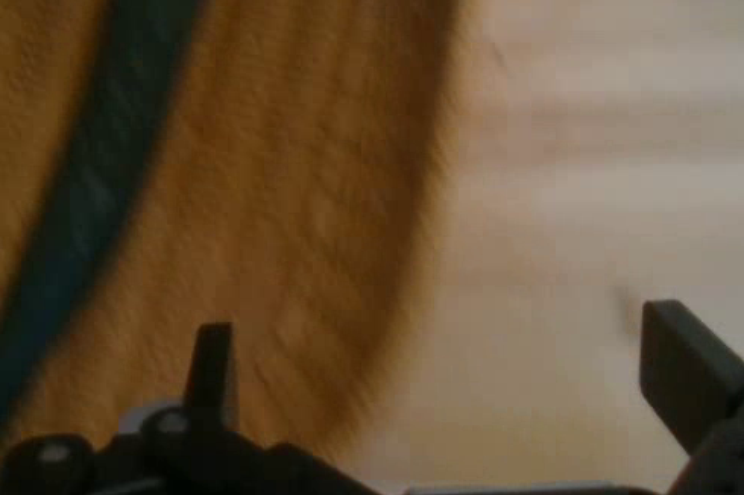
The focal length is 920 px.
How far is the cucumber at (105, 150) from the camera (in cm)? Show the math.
Actual span ≈ 3.4 cm
Opposite edges: (65, 137), (148, 165)
Span in the image = √((148 - 65)² + (165 - 137)²) = 88 px
Distance = focal length × actual span / span in the image = 920 × 3.4 / 88 = 35.5 cm
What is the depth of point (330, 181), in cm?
36.9
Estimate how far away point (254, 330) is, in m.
0.359
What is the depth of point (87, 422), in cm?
35.9
